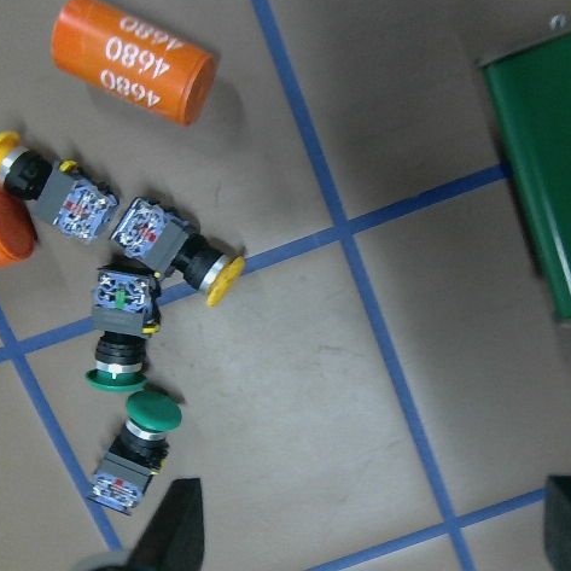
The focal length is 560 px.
If a hook dragged the green button @ [153, 411] horizontally until it lined up with the picture's centre, would it move left or right? Answer in JSON.
Answer:
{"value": "right"}
If we cropped this photo down to only its left half, would the orange cylinder @ [105, 46] still be in it? Answer in JSON.
Answer:
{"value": "yes"}
If paint floods the photo upward from the bottom, does the green button @ [153, 411] stay clear of it longer than the orange cylinder @ [105, 46]? Answer in JSON.
Answer:
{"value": "no"}
